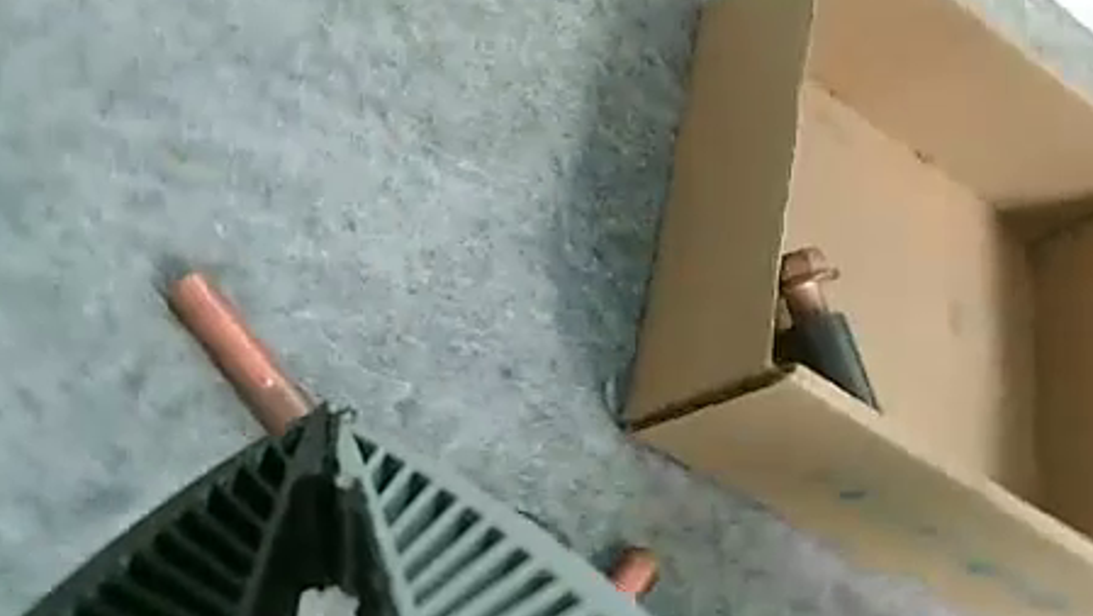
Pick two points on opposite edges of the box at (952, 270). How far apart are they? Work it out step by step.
True span: about 15.2 cm
Edge pixels: (893, 573), (999, 33)
Span in the image = sqrt((999 - 893)^2 + (573 - 33)^2) = 550 px
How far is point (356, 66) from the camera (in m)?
0.262
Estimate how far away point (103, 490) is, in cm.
19.8
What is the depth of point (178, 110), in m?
0.233
